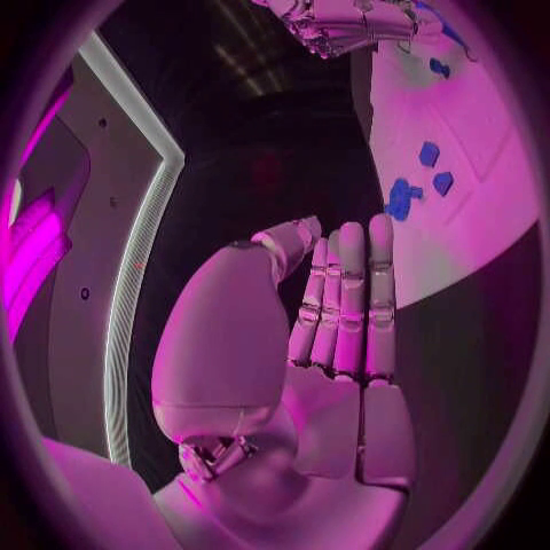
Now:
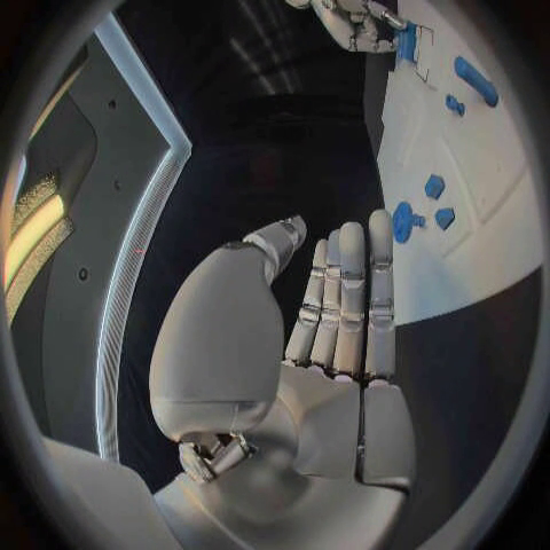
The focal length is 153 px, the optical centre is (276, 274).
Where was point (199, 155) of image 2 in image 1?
[193, 163]
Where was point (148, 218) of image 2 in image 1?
[146, 231]
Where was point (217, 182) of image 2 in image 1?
[212, 188]
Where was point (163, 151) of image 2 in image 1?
[156, 164]
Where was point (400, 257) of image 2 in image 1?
[400, 234]
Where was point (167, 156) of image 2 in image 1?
[161, 168]
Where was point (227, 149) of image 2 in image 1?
[220, 154]
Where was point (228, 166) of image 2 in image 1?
[222, 171]
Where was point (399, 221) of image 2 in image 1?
[397, 198]
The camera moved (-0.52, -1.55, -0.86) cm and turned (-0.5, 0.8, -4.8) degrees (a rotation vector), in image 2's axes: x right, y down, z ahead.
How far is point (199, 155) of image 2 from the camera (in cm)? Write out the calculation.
Same point in image 1: (193, 163)
Lens distortion: too large to triangulate
Depth ~ 133.2 cm
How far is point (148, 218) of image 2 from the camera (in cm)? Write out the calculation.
Same point in image 1: (146, 231)
Lens distortion: too large to triangulate
Depth ~ 118.9 cm
